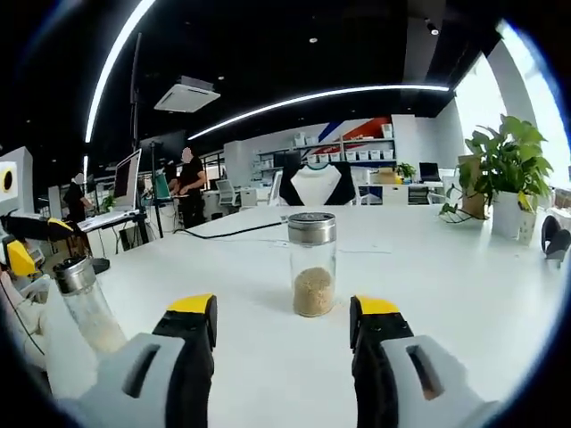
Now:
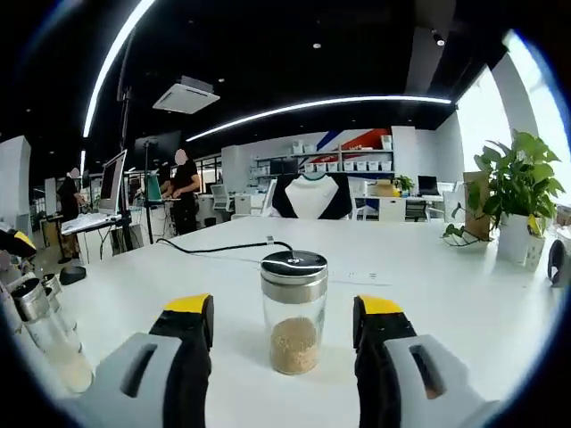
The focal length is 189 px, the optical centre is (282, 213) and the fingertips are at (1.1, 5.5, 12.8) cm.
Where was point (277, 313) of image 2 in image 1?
[300, 255]
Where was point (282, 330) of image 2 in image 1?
[304, 278]
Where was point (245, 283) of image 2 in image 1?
[262, 258]
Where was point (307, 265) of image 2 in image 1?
[321, 217]
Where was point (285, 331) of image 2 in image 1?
[306, 278]
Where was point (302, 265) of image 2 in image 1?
[316, 218]
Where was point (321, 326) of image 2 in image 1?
[334, 269]
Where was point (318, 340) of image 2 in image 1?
[332, 282]
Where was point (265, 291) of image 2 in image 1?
[291, 237]
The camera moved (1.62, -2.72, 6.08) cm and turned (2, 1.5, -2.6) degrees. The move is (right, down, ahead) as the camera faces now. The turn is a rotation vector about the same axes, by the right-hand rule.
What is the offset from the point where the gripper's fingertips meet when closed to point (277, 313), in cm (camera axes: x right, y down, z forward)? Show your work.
In image 1: (300, 255)
Lens distortion: too large to triangulate
Estimated depth ≈ 13.6 cm
Right of the camera ≈ -0.5 cm
Down from the camera ≈ 8.0 cm
Offset = (right, down, depth) - fingertips = (-0.5, 8.0, 13.6) - (1.1, 5.5, 12.8) = (-1.6, 2.5, 0.8) cm
Between the fingers? no
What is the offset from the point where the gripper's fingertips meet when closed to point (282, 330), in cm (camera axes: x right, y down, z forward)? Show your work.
In image 1: (304, 278)
Lens distortion: too large to triangulate
Estimated depth ≈ 13.6 cm
Right of the camera ≈ 0.0 cm
Down from the camera ≈ 9.8 cm
Offset = (right, down, depth) - fingertips = (0.0, 9.8, 13.6) - (1.1, 5.5, 12.8) = (-1.1, 4.3, 0.8) cm
Between the fingers? no
